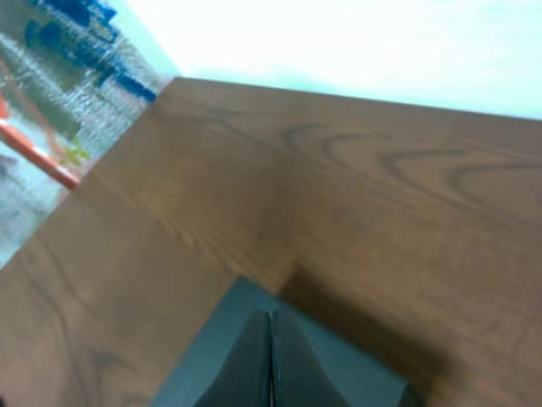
Out of the surface at x=370, y=379 and the surface at x=241, y=378, the one further from the camera is the surface at x=370, y=379.
From the lens, the surface at x=309, y=312 is about 0.432m away.
From the lens, the surface at x=115, y=258 is about 0.668m away.
